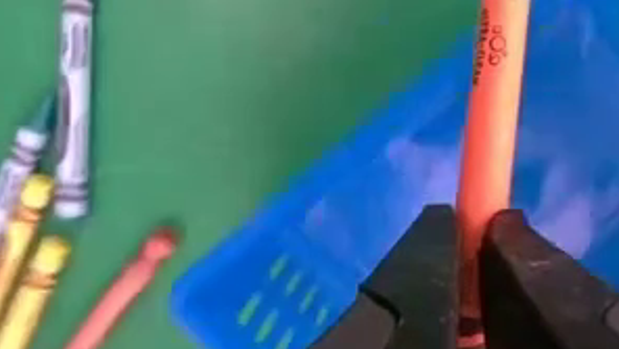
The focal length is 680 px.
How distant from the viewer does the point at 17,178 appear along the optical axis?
0.236 meters

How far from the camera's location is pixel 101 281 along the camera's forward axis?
24.8cm

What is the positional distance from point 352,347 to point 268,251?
0.144 metres

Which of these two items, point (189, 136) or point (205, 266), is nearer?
point (205, 266)

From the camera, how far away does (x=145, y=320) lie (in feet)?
0.815

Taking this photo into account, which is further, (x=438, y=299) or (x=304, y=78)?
(x=304, y=78)

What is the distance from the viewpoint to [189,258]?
0.788ft

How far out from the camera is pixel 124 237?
0.795 ft

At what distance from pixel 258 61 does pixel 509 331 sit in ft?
0.499

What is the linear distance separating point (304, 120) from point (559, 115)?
0.267 ft

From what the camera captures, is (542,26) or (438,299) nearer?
(438,299)

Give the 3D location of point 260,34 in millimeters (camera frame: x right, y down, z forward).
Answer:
(-15, -44, 218)

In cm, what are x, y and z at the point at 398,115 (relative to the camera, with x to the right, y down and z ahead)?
(2.2, -1.5, 16.8)

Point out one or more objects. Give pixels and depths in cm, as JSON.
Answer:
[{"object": "orange crayon", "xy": [486, 113], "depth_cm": 10.3}]

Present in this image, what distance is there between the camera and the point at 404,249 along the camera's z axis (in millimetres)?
88

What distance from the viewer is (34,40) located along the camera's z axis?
0.754 feet

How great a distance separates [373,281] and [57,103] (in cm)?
17.9

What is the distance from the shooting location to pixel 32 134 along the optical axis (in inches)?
9.13
